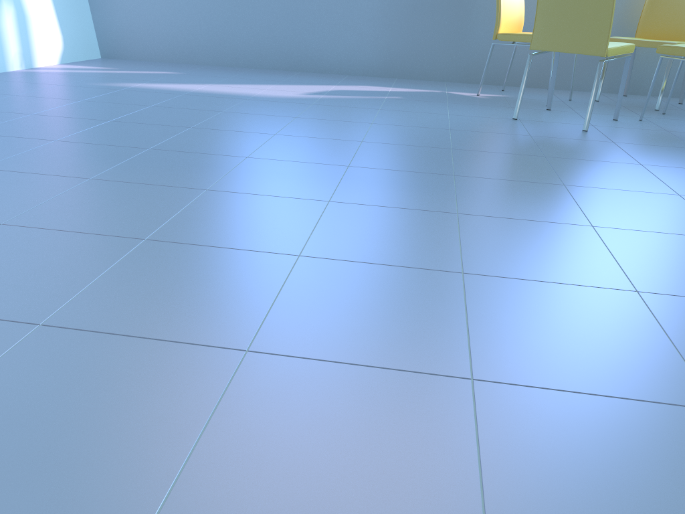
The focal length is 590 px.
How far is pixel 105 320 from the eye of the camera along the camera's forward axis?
1.00 m

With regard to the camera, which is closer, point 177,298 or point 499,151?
point 177,298

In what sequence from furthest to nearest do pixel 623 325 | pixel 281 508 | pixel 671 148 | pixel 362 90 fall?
pixel 362 90 > pixel 671 148 > pixel 623 325 > pixel 281 508

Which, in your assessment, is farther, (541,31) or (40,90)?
(40,90)

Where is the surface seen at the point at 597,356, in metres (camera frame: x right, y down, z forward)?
(0.42, 0.16, 0.98)

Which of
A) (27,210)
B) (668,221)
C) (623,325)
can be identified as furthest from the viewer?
(668,221)

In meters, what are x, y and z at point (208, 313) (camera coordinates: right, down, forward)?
(-0.24, 0.10, 1.04)

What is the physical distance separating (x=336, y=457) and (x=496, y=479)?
7.7 inches

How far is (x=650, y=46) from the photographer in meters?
3.43

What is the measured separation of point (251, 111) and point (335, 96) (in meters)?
0.71

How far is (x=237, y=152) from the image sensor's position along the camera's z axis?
2.10m

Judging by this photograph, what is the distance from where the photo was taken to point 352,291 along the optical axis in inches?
45.2

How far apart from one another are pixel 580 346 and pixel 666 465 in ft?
0.92

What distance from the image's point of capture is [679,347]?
3.33 ft

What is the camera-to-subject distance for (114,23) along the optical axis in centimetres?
443

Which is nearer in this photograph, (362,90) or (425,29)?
(362,90)

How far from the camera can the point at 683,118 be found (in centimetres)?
326

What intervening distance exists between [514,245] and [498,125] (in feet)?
5.12

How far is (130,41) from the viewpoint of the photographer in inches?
176

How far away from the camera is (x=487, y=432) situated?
31.1 inches

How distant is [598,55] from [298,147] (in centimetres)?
150

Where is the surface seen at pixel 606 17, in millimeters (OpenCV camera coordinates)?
(1165, -1058, 2618)

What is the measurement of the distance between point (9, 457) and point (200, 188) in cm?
108
